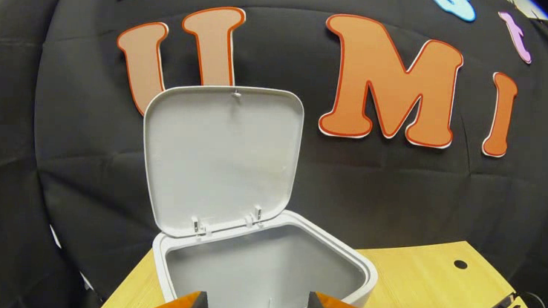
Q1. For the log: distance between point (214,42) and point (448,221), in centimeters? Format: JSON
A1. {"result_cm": 90.7}

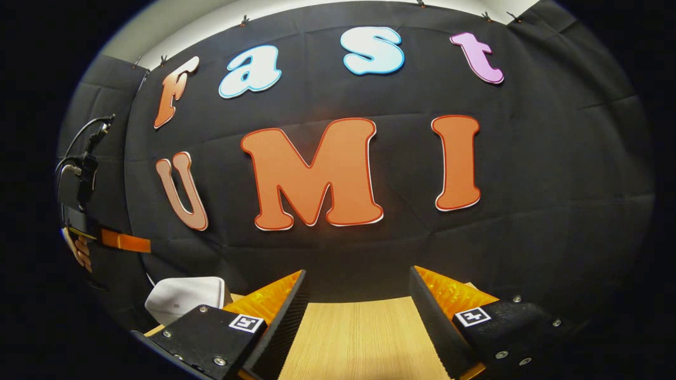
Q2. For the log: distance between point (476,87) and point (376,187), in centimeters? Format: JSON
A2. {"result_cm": 48.9}

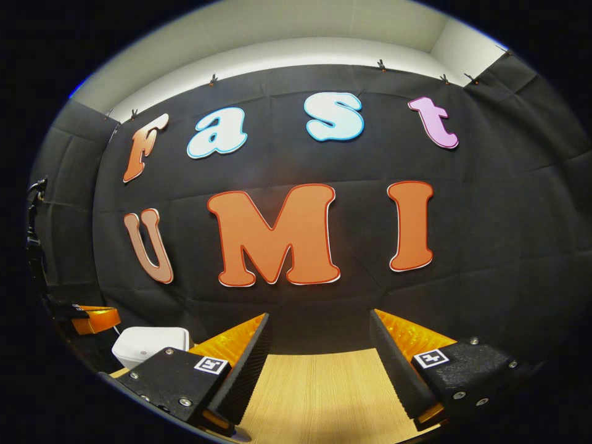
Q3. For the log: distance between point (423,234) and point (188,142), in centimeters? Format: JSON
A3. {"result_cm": 83.4}

